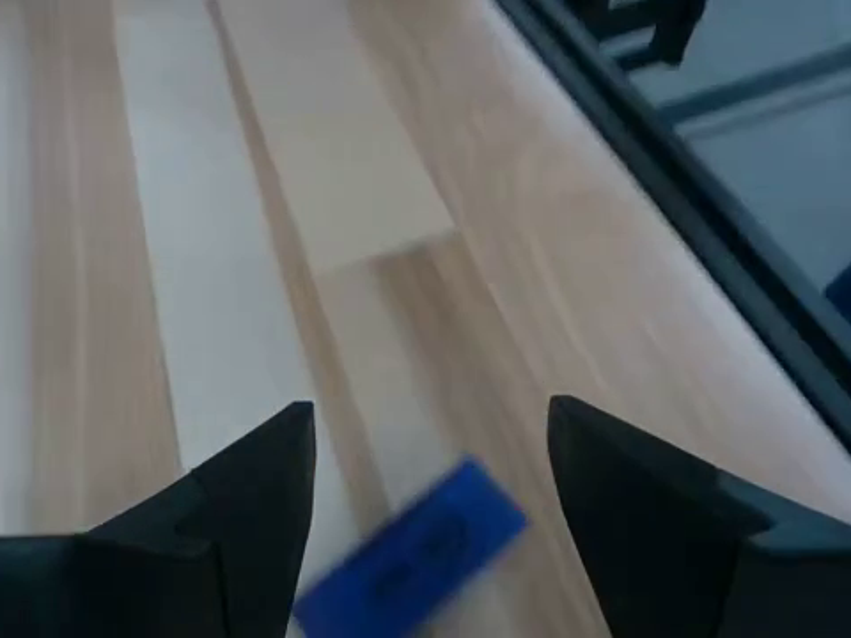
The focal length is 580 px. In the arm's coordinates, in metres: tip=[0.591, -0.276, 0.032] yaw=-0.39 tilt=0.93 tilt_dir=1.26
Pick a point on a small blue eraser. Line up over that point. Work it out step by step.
Small blue eraser: at (413, 564)
Going straight down, the gripper lands at: (434, 468)
Gap right in the picture ≈ -0.006 m
Gap up in the picture ≈ -0.021 m
Picture right, in the arm's axes = (cos(yaw), sin(yaw)) = (cos(-0.39), sin(-0.39)) = (0.925, -0.380)
Picture up, in the arm's axes = (-sin(yaw), cos(yaw)) = (0.380, 0.925)
Move = gap right * picture right + gap up * picture up = -0.006 * (0.925, -0.380) + (-0.021) * (0.380, 0.925) = (-0.014, -0.017) m
Target = tip + move = (0.591, -0.276) + (-0.014, -0.017) = (0.577, -0.293) m
Length of the move = sqrt((-0.014)^2 + (-0.017)^2) = 0.022 m
Lined up to begin with (within 0.02 m)? 0.022 >= 0.02, so no
